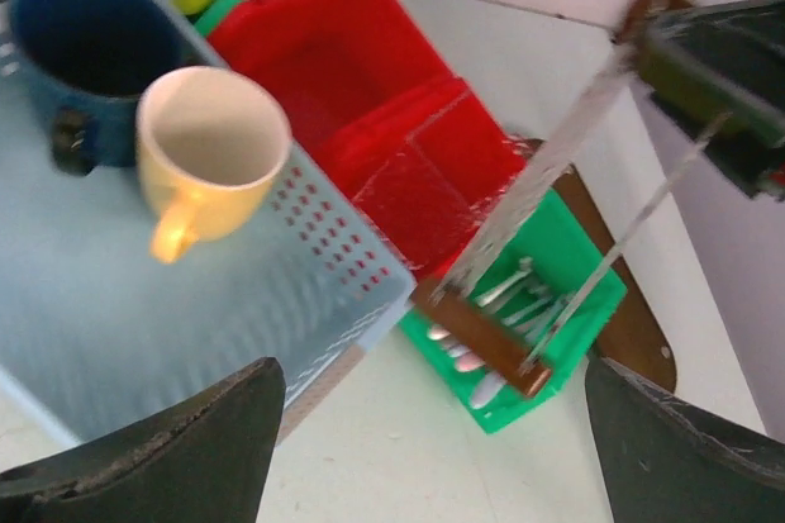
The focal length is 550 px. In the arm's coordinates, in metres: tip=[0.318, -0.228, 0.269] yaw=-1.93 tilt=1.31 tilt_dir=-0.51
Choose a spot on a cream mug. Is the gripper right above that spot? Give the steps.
Cream mug: pixel (212, 123)
Going straight down, the gripper lands at: (239, 466)
Gap right in the picture ≈ -0.060 m
Gap up in the picture ≈ 0.194 m
Picture right, in the arm's axes = (cos(yaw), sin(yaw)) = (cos(-1.93), sin(-1.93)) = (-0.352, -0.936)
Picture up, in the arm's axes = (-sin(yaw), cos(yaw)) = (0.936, -0.352)
Move = gap right × picture right + gap up × picture up = -0.060 × (-0.352, -0.936) + 0.194 × (0.936, -0.352) = (0.203, -0.012) m
Goal = tip + move = (0.318, -0.228) + (0.203, -0.012) = (0.521, -0.240) m
Distance to move = √(0.203² + (-0.012)²) = 0.203 m
Lined up (within 0.02 m)? 0.203 ≥ 0.02, so no
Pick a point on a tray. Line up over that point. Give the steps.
Tray: pixel (104, 332)
Going straight down, the gripper lands at: (239, 466)
Gap right in the picture ≈ -0.094 m
Gap up in the picture ≈ 0.076 m
Picture right, in the arm's axes = (cos(yaw), sin(yaw)) = (cos(-1.93), sin(-1.93)) = (-0.352, -0.936)
Picture up, in the arm's axes = (-sin(yaw), cos(yaw)) = (0.936, -0.352)
Move = gap right × picture right + gap up × picture up = -0.094 × (-0.352, -0.936) + 0.076 × (0.936, -0.352) = (0.104, 0.061) m
Goal = tip + move = (0.318, -0.228) + (0.104, 0.061) = (0.422, -0.167) m
Distance to move = √(0.104² + 0.061²) = 0.121 m
Lined up before the move (within 0.02 m)? 0.121 ≥ 0.02, so no
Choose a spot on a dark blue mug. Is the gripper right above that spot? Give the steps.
Dark blue mug: pixel (96, 44)
Going straight down, the gripper lands at: (239, 466)
Gap right in the picture ≈ -0.135 m
Gap up in the picture ≈ 0.253 m
Picture right, in the arm's axes = (cos(yaw), sin(yaw)) = (cos(-1.93), sin(-1.93)) = (-0.352, -0.936)
Picture up, in the arm's axes = (-sin(yaw), cos(yaw)) = (0.936, -0.352)
Move = gap right × picture right + gap up × picture up = -0.135 × (-0.352, -0.936) + 0.253 × (0.936, -0.352) = (0.284, 0.037) m
Goal = tip + move = (0.318, -0.228) + (0.284, 0.037) = (0.602, -0.191) m
Distance to move = √(0.284² + 0.037²) = 0.286 m
Lined up (within 0.02 m)? 0.286 ≥ 0.02, so no
